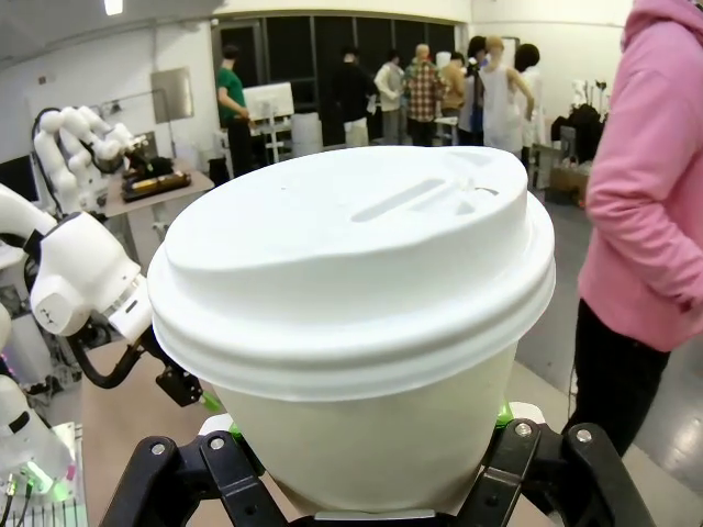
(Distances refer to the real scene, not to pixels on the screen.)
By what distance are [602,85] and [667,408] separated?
4.33 meters

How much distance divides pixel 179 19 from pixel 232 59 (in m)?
2.11

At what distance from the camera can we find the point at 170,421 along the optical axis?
2.083 feet

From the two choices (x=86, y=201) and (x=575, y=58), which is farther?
(x=575, y=58)

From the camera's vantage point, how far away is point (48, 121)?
1.47 m

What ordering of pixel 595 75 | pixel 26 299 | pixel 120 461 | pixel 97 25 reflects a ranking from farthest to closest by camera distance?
pixel 595 75
pixel 97 25
pixel 26 299
pixel 120 461

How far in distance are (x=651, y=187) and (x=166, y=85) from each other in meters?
6.51

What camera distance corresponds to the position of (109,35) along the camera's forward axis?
4.46m

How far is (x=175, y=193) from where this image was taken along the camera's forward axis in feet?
6.16

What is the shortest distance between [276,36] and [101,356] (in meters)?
6.54

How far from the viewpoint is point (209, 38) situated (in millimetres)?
5356

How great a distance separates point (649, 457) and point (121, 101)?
7.01 m

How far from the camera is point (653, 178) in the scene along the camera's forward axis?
0.45 meters

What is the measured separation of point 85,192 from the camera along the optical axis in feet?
7.88

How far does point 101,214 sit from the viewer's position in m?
2.12

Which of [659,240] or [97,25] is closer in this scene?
[659,240]

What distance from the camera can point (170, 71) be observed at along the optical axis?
5265mm

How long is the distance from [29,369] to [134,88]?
4.95m

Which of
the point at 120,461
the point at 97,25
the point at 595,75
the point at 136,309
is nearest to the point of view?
the point at 136,309

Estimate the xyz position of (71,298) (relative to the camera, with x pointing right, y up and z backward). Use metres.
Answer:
(-0.361, -0.033, -0.430)

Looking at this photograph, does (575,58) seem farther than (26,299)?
Yes

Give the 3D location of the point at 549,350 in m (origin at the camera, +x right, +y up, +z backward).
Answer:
(1.115, -0.440, -2.036)

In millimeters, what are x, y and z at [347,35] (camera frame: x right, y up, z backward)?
(-61, 4209, -6275)
